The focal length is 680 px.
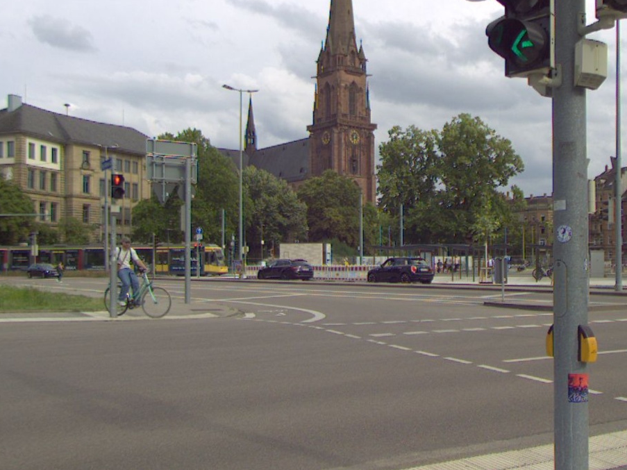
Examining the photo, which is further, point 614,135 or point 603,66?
point 614,135

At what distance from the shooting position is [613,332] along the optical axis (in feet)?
37.6

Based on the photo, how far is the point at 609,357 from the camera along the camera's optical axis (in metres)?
8.86

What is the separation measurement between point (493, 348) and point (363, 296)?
13.5 meters

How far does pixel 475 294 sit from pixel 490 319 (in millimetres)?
8872

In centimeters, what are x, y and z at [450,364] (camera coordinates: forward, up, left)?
(815, -151, -166)

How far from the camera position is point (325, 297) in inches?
909

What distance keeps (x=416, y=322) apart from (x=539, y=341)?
29.7 ft

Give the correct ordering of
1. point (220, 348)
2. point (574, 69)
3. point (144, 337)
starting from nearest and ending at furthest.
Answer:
1. point (574, 69)
2. point (220, 348)
3. point (144, 337)

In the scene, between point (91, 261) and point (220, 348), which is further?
point (91, 261)

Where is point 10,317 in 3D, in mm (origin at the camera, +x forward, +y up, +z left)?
(13166, -1510, 5726)

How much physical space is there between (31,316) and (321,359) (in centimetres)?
724

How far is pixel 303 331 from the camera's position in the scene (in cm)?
1109

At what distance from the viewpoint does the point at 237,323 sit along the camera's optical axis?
12.3 meters

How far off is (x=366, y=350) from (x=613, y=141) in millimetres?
18037

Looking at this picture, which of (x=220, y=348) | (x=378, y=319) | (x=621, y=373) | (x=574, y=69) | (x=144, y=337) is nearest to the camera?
(x=574, y=69)

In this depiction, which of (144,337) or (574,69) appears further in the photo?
(144,337)

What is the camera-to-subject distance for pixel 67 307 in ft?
52.4

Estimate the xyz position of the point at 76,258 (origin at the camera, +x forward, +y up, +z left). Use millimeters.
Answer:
(74972, -2509, 25554)

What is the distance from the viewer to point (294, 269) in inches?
1695

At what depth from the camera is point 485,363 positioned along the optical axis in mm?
8314

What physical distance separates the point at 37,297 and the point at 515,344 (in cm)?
1330

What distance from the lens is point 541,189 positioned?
3632 millimetres
